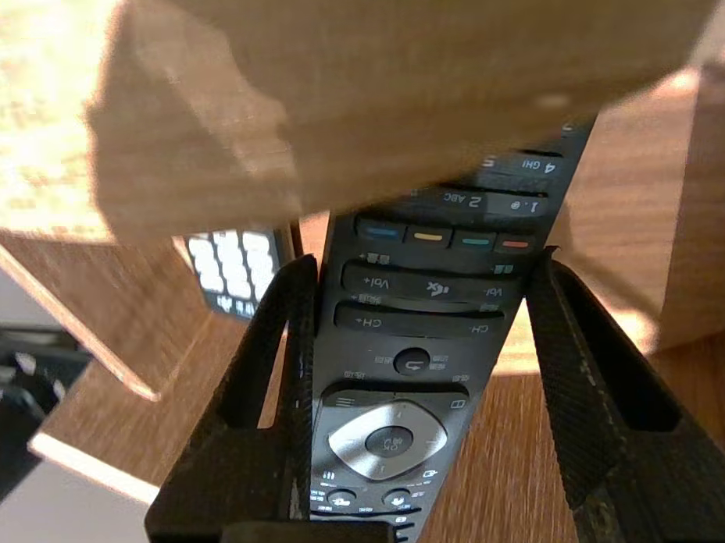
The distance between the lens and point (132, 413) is 25 cm.
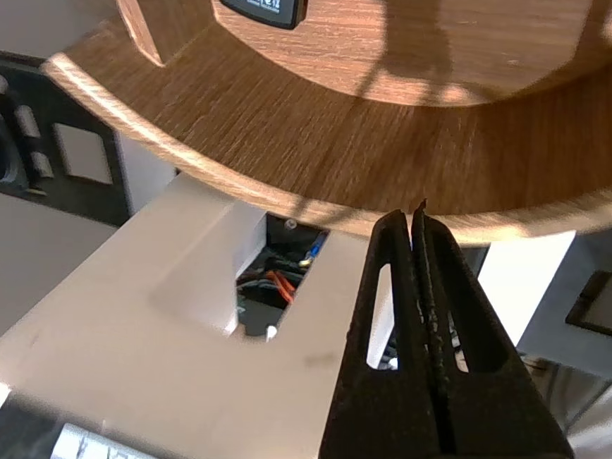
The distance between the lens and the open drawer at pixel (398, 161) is 27 cm.
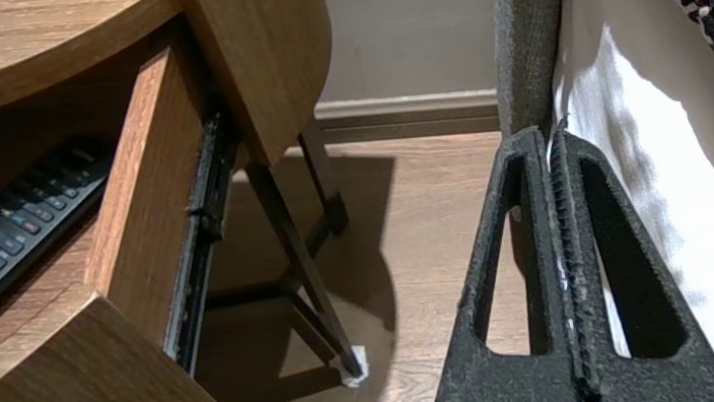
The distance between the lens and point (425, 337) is 86 cm.
